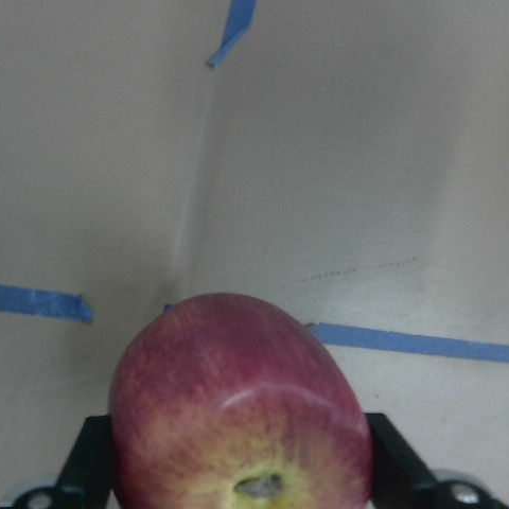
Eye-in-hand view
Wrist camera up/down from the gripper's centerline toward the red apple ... up
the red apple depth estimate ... 5.4 inches
